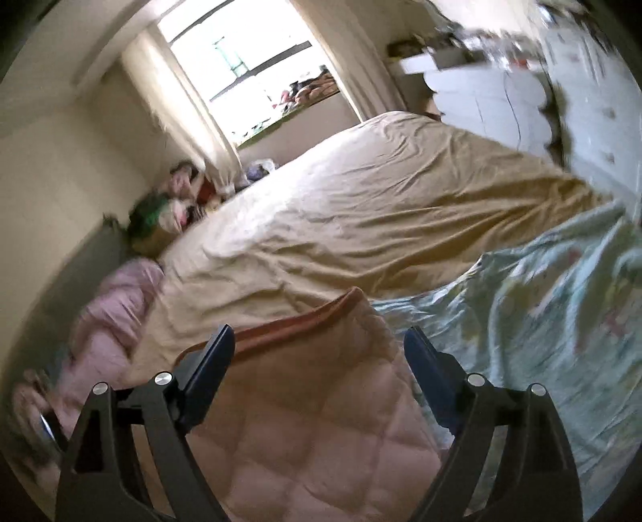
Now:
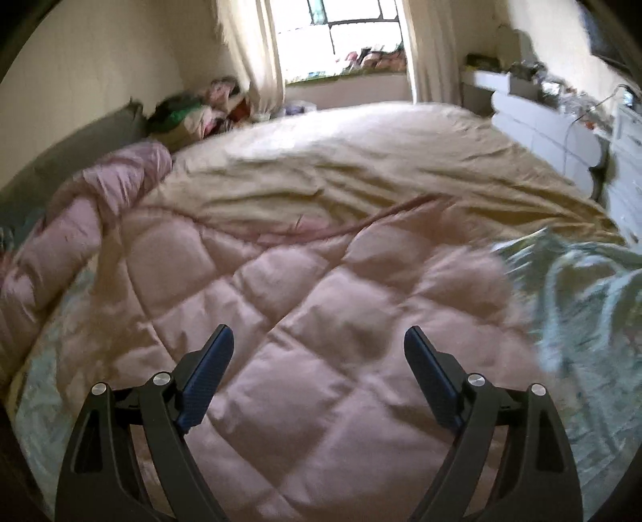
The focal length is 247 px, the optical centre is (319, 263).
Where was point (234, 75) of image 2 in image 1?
[187, 158]
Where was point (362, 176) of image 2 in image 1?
[314, 255]
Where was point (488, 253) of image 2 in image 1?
[426, 308]
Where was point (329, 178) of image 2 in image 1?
[287, 266]
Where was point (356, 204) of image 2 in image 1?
[312, 293]
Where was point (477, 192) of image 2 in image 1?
[417, 231]
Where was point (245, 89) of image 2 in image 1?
[202, 168]
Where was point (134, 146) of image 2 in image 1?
[124, 268]
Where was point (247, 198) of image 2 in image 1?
[230, 304]
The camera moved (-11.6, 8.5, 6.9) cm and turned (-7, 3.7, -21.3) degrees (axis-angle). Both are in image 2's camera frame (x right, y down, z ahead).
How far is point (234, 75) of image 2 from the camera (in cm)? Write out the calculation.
Same point in image 1: (187, 158)
Lens distortion: too large to triangulate
Estimated depth ≈ 178.7 cm
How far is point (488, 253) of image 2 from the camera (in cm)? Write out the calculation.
Same point in image 1: (426, 308)
Lens distortion: too large to triangulate
Estimated depth ≈ 26.6 cm
